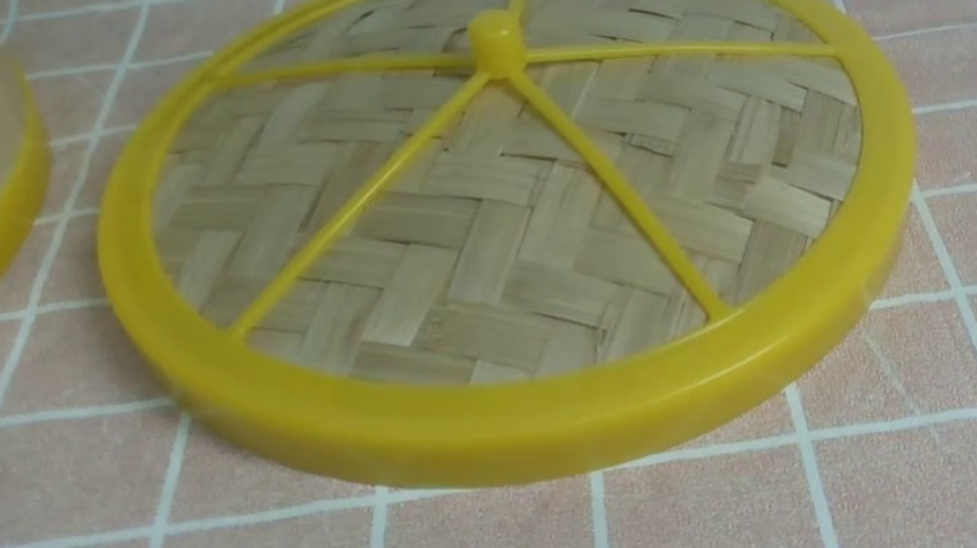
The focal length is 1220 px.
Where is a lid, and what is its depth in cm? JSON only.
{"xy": [506, 201], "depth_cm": 31.8}
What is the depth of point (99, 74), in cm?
43.2
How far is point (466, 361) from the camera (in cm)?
28.4
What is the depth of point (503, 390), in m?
0.278
